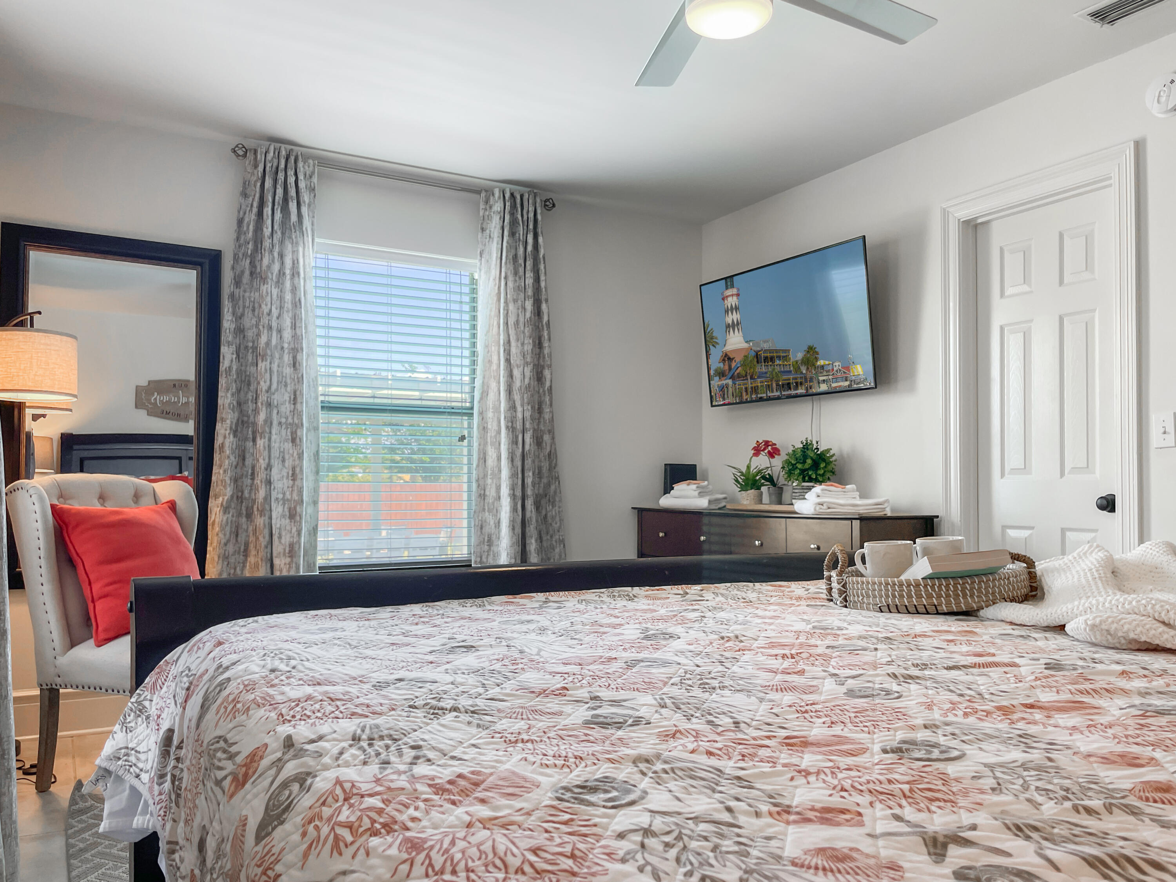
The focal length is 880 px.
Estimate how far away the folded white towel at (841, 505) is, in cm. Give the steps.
Endpoints: (794, 505), (889, 505)
True span ≈ 40.0 cm
Span in pixels = 889 - 794 = 95 px
Depth = focal length * true span / span in pixels = 880 * 40.0 / 95 = 370.5 cm
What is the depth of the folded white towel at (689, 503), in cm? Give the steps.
Endpoints: (659, 502), (726, 501)
True span ≈ 35.0 cm
Span in pixels = sqrt((726 - 659)^2 + (502 - 501)^2) = 67 px
Depth = focal length * true span / span in pixels = 880 * 35.0 / 67 = 459.7 cm
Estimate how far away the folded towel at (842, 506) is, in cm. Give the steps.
Endpoints: (794, 506), (890, 505)
True span ≈ 40.0 cm
Span in pixels = sqrt((890 - 794)^2 + (506 - 505)^2) = 96 px
Depth = focal length * true span / span in pixels = 880 * 40.0 / 96 = 366.7 cm
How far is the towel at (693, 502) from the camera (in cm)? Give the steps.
Endpoints: (658, 502), (726, 502)
True span ≈ 35.1 cm
Span in pixels = 726 - 658 = 68 px
Depth = focal length * true span / span in pixels = 880 * 35.1 / 68 = 454.2 cm
